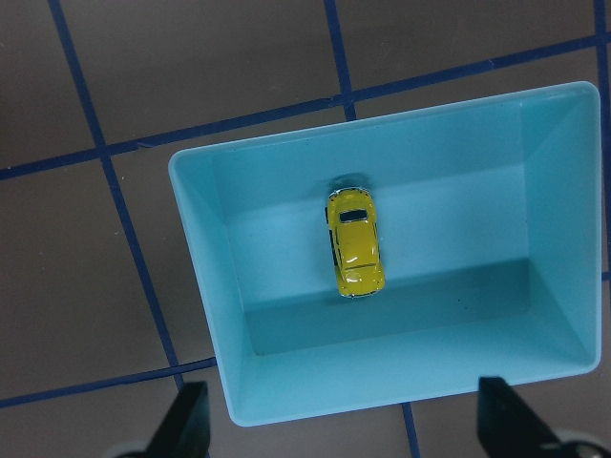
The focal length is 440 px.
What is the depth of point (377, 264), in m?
0.43
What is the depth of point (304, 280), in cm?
45.9
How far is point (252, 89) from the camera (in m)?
0.41
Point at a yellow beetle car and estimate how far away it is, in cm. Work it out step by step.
Pixel: (350, 209)
Opposite edges: (346, 188), (364, 295)
Apparent span = sqrt((364 - 346)**2 + (295 - 188)**2) = 109 px
Physical span ~ 10.9 cm
Distance from the camera = focal length * physical span / apparent span = 440 * 10.9 / 109 = 44.0 cm
